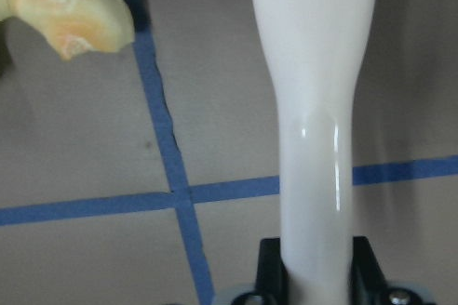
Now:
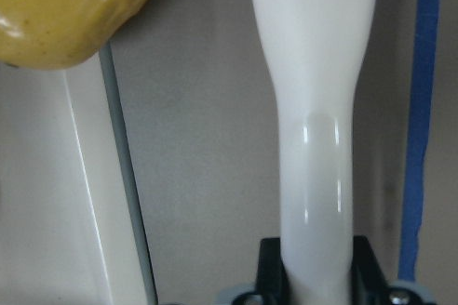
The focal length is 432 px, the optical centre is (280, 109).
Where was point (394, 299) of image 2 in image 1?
on the gripper
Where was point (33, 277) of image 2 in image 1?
out of view
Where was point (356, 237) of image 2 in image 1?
on the gripper
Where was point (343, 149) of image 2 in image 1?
moved
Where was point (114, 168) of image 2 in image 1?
out of view
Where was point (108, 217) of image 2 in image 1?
out of view
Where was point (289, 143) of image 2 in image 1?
moved
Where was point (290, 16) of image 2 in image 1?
moved
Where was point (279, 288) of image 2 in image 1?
on the gripper
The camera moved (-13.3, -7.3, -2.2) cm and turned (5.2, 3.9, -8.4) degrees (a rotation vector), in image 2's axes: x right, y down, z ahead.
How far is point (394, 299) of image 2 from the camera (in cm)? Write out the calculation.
Match in image 1: it moves with the camera, so can't triangulate
Depth by eye ≈ 11.2 cm
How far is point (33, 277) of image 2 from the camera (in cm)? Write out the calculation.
Match in image 1: out of view, so can't triangulate
Depth by eye ≈ 22.4 cm
